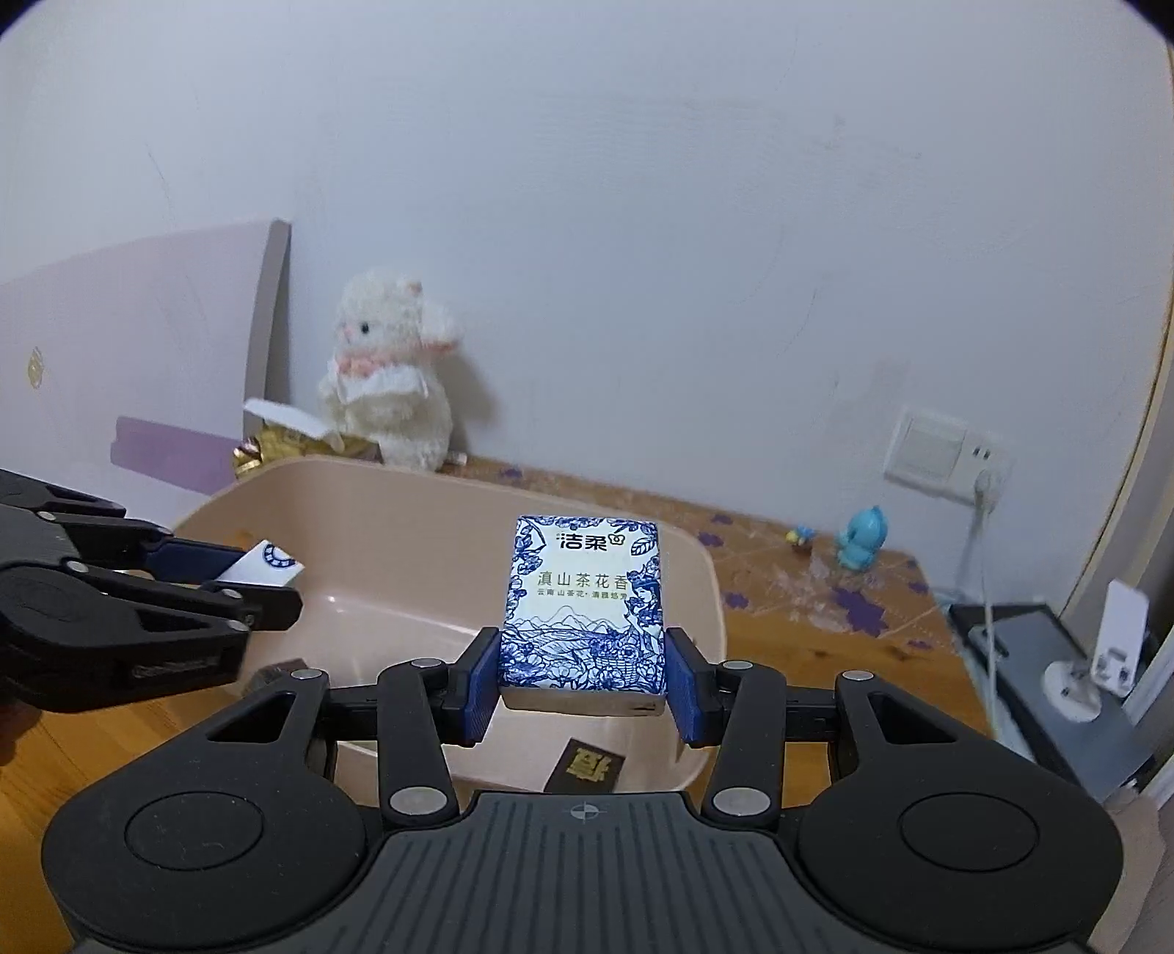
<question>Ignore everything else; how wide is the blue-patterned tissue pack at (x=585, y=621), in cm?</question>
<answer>4.1cm</answer>
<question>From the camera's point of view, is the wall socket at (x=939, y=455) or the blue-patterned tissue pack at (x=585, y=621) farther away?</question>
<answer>The wall socket</answer>
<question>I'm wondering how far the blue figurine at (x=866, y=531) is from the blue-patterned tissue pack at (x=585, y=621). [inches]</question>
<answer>19.8in</answer>
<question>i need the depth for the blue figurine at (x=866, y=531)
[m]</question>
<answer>0.543m</answer>
